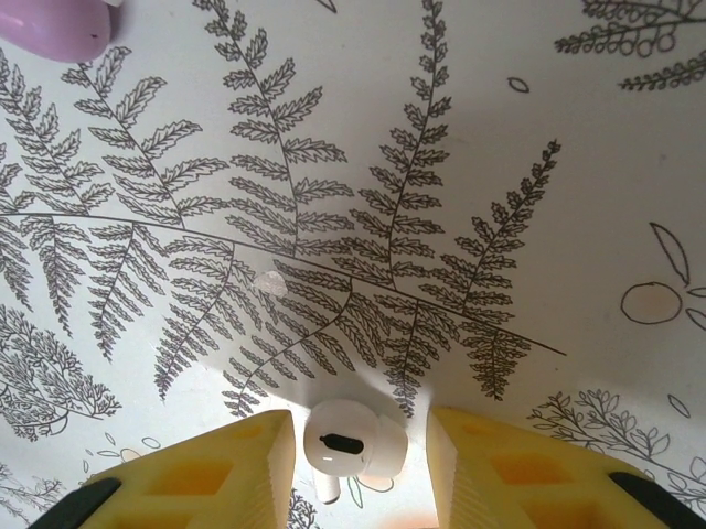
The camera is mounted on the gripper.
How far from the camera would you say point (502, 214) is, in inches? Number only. 2.7
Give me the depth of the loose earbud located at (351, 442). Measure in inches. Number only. 3.5
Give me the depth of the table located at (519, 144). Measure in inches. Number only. 2.5
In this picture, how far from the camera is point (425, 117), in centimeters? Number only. 6.7
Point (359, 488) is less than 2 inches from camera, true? No.
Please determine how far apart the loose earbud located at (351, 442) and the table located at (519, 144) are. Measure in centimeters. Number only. 6.5
